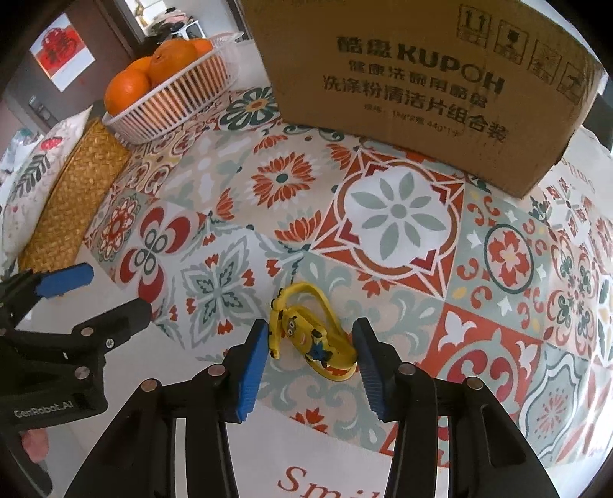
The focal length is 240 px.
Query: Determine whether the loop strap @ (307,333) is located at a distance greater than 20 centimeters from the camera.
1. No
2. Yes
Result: 1.
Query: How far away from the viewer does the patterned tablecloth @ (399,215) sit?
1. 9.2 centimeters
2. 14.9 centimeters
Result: 2.
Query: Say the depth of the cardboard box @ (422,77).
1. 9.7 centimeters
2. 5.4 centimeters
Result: 1.
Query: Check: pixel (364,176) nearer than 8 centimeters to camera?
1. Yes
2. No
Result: 2.
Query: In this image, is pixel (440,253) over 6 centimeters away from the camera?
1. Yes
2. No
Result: 1.
